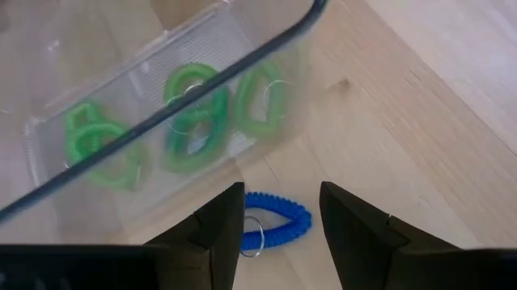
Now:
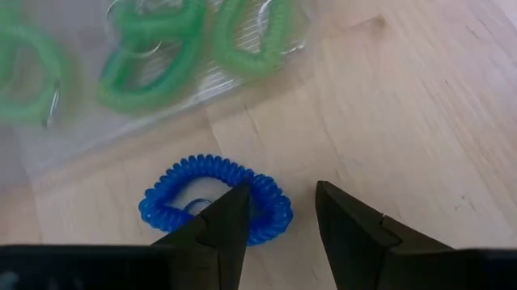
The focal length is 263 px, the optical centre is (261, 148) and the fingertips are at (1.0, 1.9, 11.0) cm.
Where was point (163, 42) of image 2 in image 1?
[201, 123]
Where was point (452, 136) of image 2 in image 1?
[407, 156]
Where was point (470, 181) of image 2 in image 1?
[424, 186]
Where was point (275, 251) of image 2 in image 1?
[300, 251]
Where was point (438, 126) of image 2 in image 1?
[396, 150]
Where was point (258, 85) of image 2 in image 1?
[268, 141]
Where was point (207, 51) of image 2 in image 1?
[231, 124]
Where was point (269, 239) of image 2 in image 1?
[291, 243]
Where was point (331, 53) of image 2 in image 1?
[316, 111]
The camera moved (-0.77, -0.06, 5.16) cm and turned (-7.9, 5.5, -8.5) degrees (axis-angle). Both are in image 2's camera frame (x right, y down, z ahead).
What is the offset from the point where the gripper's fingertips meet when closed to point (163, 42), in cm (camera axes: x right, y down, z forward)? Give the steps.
Same point in image 1: (201, 123)
Lens distortion: small
Corrected for the turn = (201, 123) rotated by (7.9, -5.5, 8.5) degrees = (179, 73)
Parallax in y = 73 - 42 = 31 px
Pixels from centre = 73 - 148 = -75 px
Depth = (focal length · move down - pixels from centre · move ahead) / parallax = (263 · (-0.06) - (-75) · 5.16) / 31 = (-15.78 - (-387)) / 31 = 371.22 / 31 = 12.0 cm
Right of the camera = (x - centre x) · depth / focal length = (163 - 261) · 12.0 / 263 = -4.5 cm
Down from the camera = (y - centre y) · depth / focal length = (42 - 148) · 12.0 / 263 = -4.8 cm
Offset = (right, down, depth) - fingertips = (-4.5, -4.8, 12.0) - (1.0, 1.9, 11.0) = (-5.5, -6.7, 1.0) cm
Between the fingers? no
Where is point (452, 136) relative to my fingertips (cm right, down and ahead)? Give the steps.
Same point in image 1: (407, 156)
Lens distortion: small
Corrected for the turn = (407, 156) rotated by (7.9, -5.5, 8.5) degrees = (376, 139)
Parallax in x = 376 - 452 = -76 px
Pixels from centre = 376 - 261 = 115 px
Depth = (focal length · move right - pixels from centre · move ahead) / parallax = (263 · (-0.77) - 115 · 5.16) / (-76) = (-202.51 - 593.4) / (-76) = -795.91 / (-76) = 10.5 cm
Right of the camera ≈ 7.8 cm
Down from the camera ≈ -0.5 cm
Offset = (right, down, depth) - fingertips = (7.8, -0.5, 10.5) - (1.0, 1.9, 11.0) = (6.8, -2.4, -0.5) cm
Between the fingers? no
